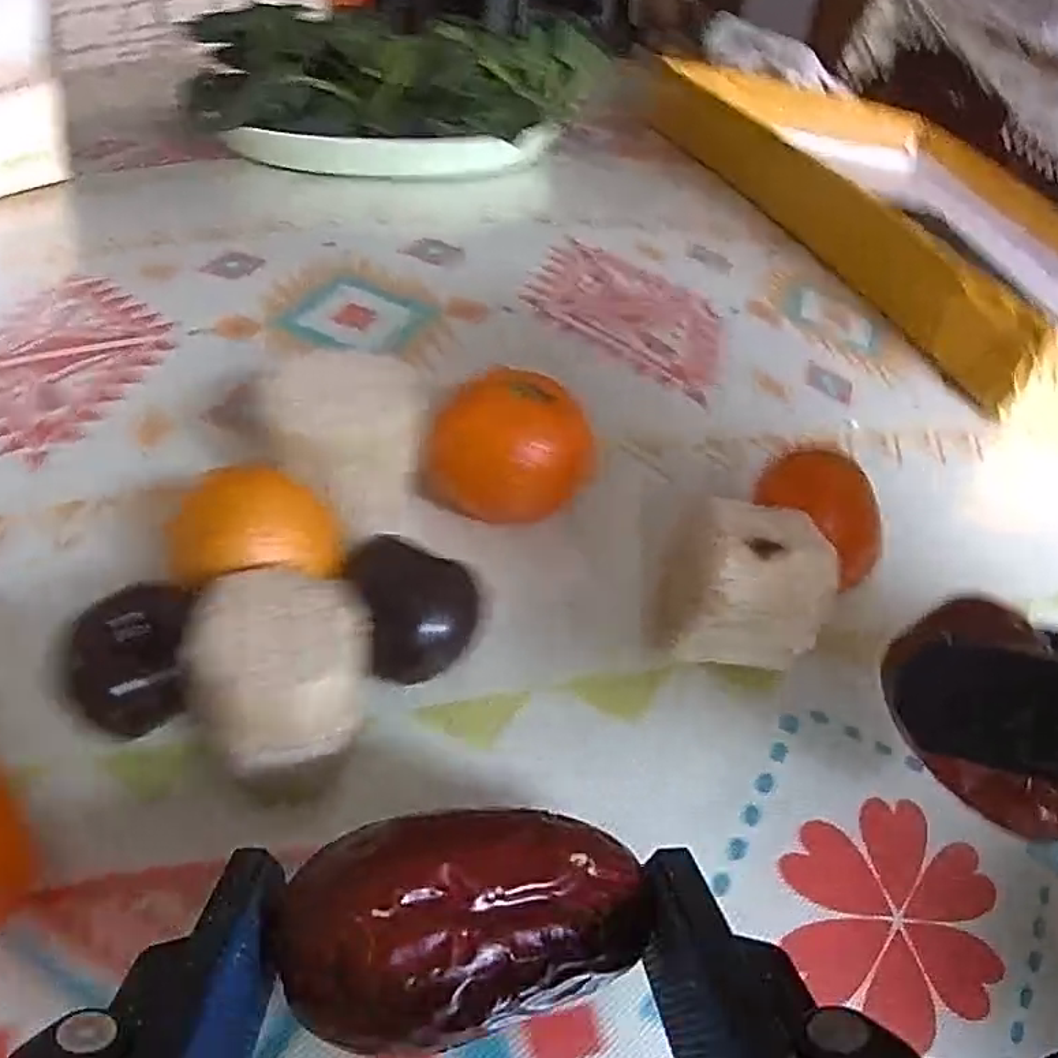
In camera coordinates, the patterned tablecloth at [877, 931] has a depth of 14 centimeters.
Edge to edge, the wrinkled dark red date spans 3 centimeters.
